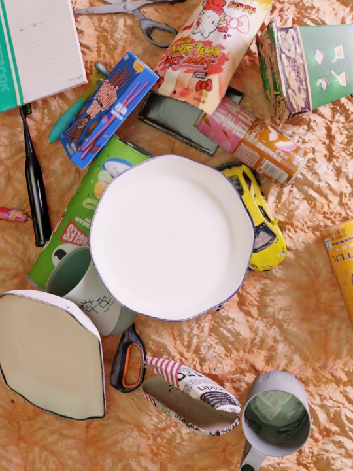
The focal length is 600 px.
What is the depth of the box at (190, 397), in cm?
78.1
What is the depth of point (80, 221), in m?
0.79
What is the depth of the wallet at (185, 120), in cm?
82.4
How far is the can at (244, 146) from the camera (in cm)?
78.1
